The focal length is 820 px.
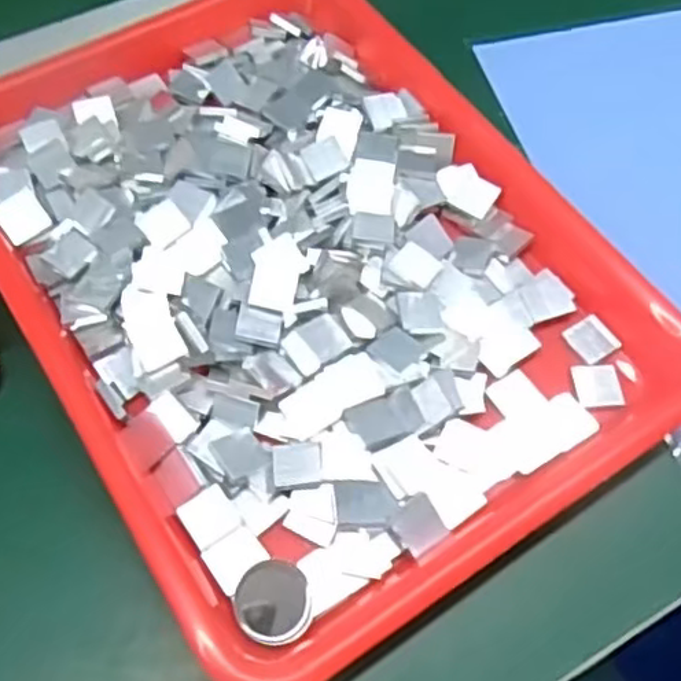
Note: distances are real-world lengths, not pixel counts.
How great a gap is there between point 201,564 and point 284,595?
0.034 meters

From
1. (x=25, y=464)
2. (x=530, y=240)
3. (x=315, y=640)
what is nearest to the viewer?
(x=315, y=640)

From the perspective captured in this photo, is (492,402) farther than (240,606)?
Yes

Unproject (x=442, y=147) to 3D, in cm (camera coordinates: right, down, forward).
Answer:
(5.3, -10.1, 42.5)

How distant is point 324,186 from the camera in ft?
1.341

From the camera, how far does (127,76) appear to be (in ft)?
1.453

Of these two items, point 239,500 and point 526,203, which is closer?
point 239,500

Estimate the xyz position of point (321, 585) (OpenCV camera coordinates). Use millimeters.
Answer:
(-7, 96, 322)

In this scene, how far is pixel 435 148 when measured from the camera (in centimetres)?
42.4

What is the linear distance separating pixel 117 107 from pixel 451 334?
21.2 centimetres

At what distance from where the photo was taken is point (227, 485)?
0.335 metres

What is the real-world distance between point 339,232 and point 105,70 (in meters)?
0.173

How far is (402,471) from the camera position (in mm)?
342

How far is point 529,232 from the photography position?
0.407 m

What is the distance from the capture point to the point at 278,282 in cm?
36.8

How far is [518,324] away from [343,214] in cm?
9.8

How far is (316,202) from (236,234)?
47mm

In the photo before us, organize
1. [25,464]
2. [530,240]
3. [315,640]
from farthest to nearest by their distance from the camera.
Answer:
[530,240] → [25,464] → [315,640]

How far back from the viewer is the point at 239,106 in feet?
1.434

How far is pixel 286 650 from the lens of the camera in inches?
11.97

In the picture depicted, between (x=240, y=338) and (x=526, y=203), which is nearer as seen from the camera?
(x=240, y=338)

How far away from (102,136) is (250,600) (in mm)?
242

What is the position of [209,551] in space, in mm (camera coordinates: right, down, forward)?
(-52, 84, 327)
